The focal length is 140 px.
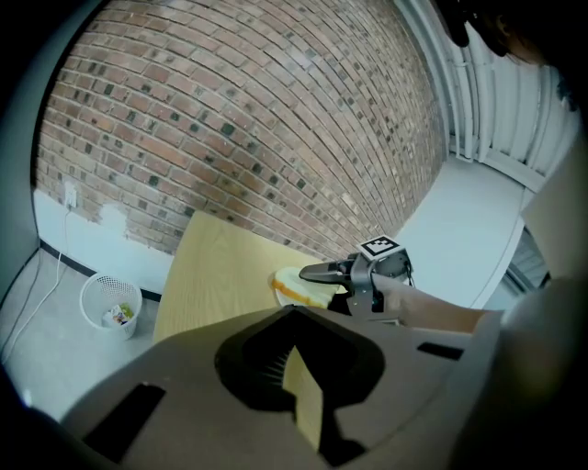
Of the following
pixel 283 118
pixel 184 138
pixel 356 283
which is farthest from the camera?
pixel 283 118

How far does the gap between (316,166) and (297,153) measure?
0.118 metres

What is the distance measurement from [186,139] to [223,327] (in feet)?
1.995

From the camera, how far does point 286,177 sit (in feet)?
1.963

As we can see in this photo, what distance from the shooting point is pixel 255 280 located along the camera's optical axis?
0.288 m

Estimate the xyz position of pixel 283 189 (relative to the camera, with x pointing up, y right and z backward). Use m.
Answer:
(0.221, -0.050, -0.626)

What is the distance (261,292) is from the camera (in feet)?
0.879

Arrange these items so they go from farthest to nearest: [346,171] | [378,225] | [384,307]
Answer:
[378,225], [346,171], [384,307]

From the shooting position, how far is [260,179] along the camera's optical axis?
0.560 metres

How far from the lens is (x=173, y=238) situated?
532mm

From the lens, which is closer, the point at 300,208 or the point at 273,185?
the point at 273,185

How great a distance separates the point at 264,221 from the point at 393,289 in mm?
613

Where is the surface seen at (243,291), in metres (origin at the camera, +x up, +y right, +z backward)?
(-0.102, -0.095, -0.240)

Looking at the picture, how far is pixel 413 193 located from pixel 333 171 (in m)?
1.097

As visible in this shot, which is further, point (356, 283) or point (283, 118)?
point (283, 118)

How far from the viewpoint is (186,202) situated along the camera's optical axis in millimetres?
483

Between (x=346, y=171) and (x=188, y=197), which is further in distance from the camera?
(x=346, y=171)

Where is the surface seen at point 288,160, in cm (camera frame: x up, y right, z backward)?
(33.5, -2.2, -55.8)

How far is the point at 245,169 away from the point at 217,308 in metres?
0.516

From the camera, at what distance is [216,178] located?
0.487 meters

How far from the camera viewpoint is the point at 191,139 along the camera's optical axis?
0.370m

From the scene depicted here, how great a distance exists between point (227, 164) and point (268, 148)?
177mm

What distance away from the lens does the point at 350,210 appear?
2.884 feet
